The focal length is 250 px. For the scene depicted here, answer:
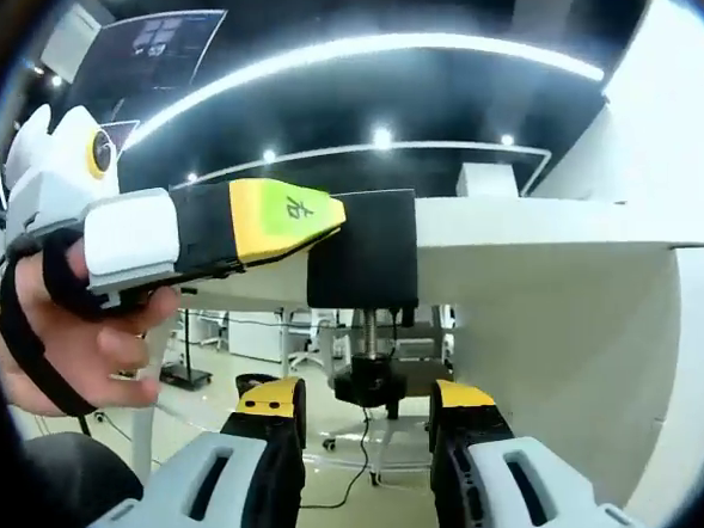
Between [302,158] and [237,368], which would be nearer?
[237,368]

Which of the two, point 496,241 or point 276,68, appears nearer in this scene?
point 496,241

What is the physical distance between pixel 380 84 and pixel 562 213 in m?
2.88

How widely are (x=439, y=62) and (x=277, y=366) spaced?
3275 millimetres

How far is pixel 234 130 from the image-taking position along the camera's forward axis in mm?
2746

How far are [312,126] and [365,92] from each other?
32.29 inches

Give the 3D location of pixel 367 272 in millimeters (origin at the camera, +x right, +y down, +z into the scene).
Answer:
(7, 4, 109)

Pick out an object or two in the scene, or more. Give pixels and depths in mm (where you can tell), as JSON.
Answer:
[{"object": "white table", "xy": [552, 283]}, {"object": "black knob", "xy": [371, 384], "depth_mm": 94}, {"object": "black clamp", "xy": [363, 251], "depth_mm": 111}]

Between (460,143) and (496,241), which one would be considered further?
(460,143)

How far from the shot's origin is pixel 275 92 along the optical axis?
2.25m

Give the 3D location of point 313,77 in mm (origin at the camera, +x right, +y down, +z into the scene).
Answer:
(-444, -1963, 2101)

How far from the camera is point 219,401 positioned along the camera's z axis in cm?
115.7

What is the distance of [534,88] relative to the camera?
71.92 inches

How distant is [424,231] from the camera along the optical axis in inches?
4.35

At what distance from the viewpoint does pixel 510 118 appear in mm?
2416

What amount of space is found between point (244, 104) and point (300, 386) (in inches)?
126.84

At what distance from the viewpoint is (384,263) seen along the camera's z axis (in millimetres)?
108

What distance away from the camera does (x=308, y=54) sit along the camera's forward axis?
58.98 inches
